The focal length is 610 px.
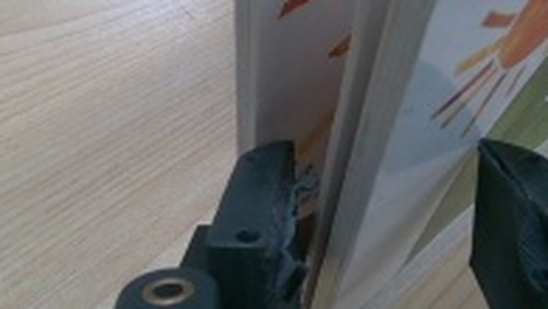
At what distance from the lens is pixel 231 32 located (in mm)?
218

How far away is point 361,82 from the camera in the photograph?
7.2 centimetres

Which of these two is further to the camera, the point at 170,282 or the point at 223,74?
the point at 223,74

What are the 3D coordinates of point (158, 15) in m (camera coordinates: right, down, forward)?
(-0.040, -0.050, 0.222)

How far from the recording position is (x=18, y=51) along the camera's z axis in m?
0.208

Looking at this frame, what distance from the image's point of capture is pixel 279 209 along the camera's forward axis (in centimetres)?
8.4

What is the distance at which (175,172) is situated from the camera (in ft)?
0.600

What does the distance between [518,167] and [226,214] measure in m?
0.043

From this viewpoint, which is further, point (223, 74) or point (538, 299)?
point (223, 74)

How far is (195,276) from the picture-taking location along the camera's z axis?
0.241 ft

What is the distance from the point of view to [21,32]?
0.214 m

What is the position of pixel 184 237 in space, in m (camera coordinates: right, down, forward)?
(-0.024, 0.023, 0.171)

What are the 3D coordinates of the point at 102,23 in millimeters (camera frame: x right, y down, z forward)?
(-59, -45, 218)

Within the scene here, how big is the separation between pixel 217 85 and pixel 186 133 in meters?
0.022

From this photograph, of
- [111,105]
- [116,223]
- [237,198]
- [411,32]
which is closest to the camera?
[411,32]

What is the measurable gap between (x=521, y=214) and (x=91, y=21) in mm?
178

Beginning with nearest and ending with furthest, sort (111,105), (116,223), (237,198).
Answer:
(237,198) < (116,223) < (111,105)

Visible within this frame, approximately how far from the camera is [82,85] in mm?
201

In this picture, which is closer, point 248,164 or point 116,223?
point 248,164

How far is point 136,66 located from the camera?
0.207 meters

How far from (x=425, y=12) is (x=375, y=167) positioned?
0.023 meters

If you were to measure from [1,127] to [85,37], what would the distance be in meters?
0.043

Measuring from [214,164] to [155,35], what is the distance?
5.9 centimetres
